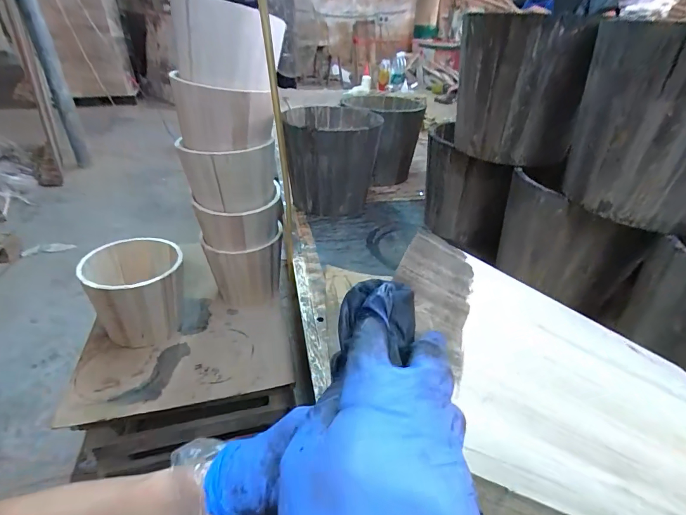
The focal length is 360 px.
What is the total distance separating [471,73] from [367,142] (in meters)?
0.233

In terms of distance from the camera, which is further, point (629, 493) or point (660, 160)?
point (660, 160)

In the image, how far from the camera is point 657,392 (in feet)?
0.681

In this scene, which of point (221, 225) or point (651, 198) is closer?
point (651, 198)

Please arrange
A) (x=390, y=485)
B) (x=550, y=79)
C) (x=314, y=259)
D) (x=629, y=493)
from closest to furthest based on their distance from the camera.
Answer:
(x=390, y=485) → (x=629, y=493) → (x=550, y=79) → (x=314, y=259)

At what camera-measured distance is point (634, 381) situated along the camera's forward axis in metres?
0.210

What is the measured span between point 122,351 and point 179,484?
0.821m

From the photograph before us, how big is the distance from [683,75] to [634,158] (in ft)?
0.269

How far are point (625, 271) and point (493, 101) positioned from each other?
314 millimetres

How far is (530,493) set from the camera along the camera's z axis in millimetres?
194

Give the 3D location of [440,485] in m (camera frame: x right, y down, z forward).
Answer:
(0.036, 0.083, 0.132)

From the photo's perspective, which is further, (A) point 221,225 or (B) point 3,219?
(B) point 3,219

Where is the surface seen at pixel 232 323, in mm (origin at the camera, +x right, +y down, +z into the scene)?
(-307, 183, 1016)

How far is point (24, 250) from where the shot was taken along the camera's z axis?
1.817 m

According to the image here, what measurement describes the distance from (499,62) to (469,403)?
0.468 m

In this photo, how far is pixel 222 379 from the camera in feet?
2.814

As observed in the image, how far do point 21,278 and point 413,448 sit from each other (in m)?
2.164

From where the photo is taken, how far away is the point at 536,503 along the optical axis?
0.194 metres

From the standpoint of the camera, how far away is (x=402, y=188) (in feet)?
3.186

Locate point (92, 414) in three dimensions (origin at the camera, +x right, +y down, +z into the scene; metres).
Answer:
(-0.520, 0.326, 0.755)

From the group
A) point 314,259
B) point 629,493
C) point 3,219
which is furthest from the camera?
point 3,219

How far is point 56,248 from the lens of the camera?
75.52 inches

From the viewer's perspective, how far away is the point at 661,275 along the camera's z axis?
0.403 metres
